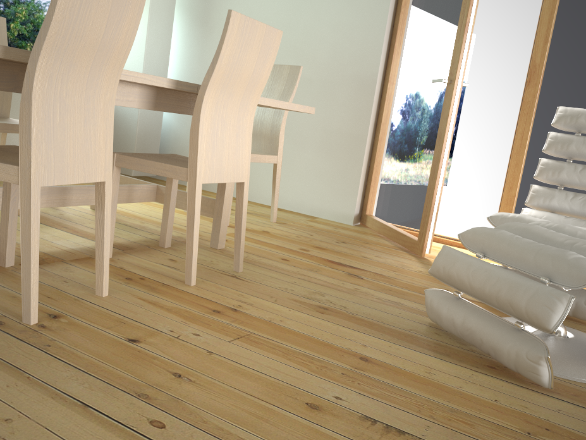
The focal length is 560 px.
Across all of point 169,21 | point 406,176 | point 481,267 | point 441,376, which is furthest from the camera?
point 169,21

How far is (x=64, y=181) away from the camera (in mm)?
1627

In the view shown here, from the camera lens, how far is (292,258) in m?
2.79

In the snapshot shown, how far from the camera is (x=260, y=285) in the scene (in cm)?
227

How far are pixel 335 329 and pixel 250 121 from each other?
37.0 inches

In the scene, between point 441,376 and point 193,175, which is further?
point 193,175

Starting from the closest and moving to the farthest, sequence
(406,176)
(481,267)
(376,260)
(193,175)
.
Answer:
(481,267) < (193,175) < (376,260) < (406,176)

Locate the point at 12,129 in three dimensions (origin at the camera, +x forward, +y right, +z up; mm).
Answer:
(2935, -1482, 476)

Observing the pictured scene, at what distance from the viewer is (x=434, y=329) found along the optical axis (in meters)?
2.07

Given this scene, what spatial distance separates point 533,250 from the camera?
182cm

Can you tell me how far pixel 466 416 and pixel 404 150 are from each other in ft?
7.68

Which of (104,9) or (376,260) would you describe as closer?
(104,9)

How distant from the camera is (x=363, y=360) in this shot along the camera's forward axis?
1687 mm

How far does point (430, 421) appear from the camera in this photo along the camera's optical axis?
1.38 metres

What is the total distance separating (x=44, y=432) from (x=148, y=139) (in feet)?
12.0

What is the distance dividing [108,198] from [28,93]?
1.50 ft

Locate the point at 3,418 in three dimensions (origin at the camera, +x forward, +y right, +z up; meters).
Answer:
(1.12, -0.58, -0.40)

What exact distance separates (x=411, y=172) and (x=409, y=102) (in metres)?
0.47

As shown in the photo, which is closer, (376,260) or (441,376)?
(441,376)

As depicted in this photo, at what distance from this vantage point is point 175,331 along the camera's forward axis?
168 centimetres

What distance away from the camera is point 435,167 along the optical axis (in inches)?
124

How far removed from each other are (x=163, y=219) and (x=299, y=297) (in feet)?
2.67

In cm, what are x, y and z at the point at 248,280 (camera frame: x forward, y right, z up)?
(231, -18, -25)
